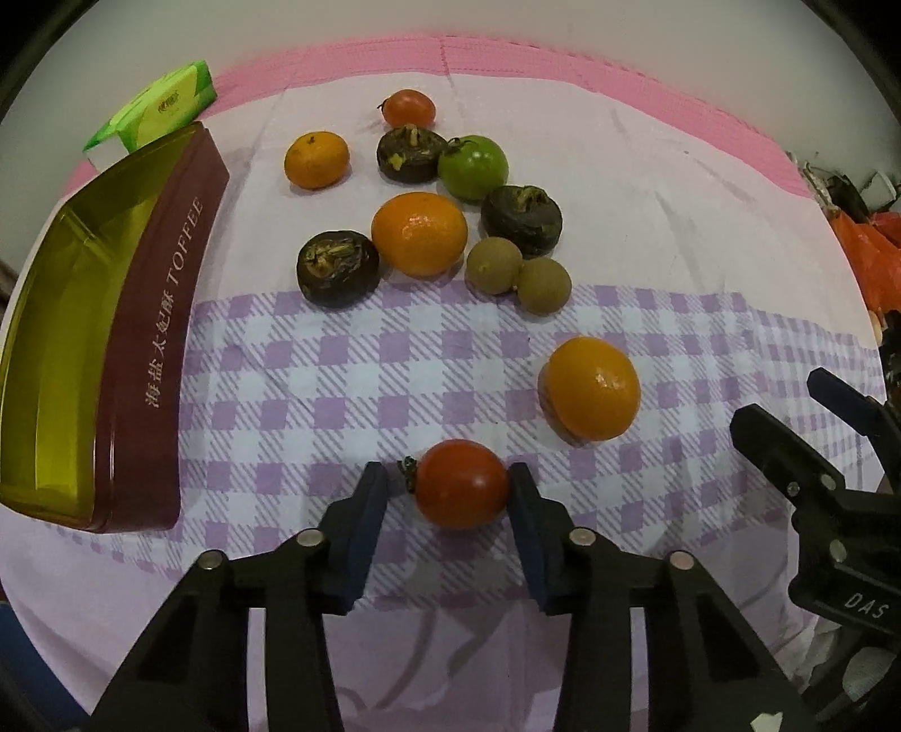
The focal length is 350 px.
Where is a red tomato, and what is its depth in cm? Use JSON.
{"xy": [462, 485], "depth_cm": 10.4}
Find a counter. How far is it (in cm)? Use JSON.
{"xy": [648, 186], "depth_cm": 18.7}
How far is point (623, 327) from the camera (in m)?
0.151
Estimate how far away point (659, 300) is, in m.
0.158
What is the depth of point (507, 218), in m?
0.140
